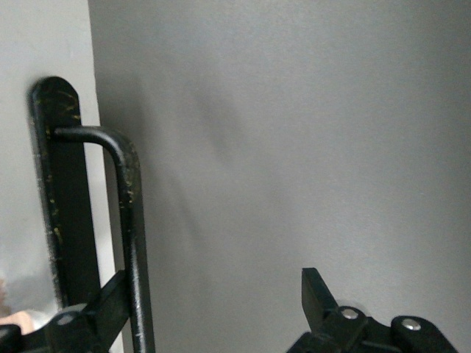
**Question:** Need to align with the handle seen at (130, 235): what's my horizontal and vertical correction? Report lengths in centimeters. Answer in JSON. Count right and down as positive.
**Answer:** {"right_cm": -3.7, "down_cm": -4.1}

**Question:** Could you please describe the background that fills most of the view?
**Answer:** A plain grey surface

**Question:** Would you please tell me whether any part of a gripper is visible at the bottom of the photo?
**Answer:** Yes, dark gripper parts are visible along the bottom edge.

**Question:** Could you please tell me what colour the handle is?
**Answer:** The handle is black, with some worn specks.

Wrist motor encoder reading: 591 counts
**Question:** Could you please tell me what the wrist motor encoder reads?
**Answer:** 591 counts

